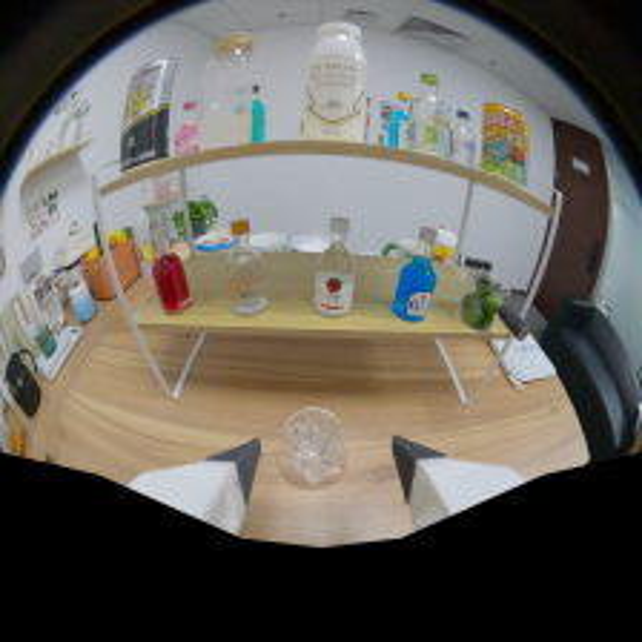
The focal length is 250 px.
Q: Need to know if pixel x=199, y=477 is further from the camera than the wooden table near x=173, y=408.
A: No
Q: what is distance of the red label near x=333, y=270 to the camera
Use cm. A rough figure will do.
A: 23 cm
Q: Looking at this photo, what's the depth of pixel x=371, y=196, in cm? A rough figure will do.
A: 181 cm
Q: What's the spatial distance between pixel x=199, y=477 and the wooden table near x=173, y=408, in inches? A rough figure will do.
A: 13 in
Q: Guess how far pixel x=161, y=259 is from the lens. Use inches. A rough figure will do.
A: 9 in
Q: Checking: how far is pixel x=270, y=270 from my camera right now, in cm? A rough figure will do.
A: 34 cm
